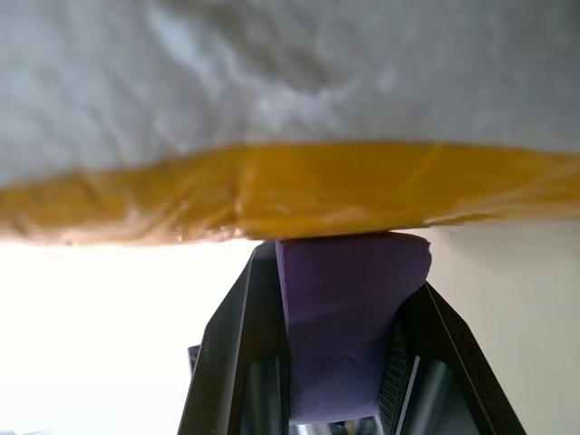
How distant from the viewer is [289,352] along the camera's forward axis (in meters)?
0.066

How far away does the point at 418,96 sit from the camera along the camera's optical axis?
0.170ft

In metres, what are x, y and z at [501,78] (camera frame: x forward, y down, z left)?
(0.050, -0.020, -0.030)

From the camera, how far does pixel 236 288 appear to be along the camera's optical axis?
0.228ft

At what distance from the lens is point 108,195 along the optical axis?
0.063 m

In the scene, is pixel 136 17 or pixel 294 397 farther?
pixel 294 397

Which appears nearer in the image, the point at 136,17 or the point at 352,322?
the point at 136,17

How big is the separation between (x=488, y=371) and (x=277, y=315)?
0.037m

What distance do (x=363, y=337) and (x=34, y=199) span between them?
0.213ft

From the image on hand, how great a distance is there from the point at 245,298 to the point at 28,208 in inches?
1.67

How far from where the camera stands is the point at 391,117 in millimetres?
53

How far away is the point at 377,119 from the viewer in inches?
2.10

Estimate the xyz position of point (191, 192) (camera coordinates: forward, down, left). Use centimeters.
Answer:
(6.3, -0.5, 1.7)

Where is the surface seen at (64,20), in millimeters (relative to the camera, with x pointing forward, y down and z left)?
(45, -25, 28)

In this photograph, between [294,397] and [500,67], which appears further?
[294,397]

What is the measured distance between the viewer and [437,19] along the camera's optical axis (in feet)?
0.150

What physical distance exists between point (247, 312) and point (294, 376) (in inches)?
0.69

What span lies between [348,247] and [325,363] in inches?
0.97

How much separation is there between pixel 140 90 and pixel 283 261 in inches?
1.38

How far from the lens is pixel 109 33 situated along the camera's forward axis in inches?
1.76

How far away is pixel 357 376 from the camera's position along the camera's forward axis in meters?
0.072
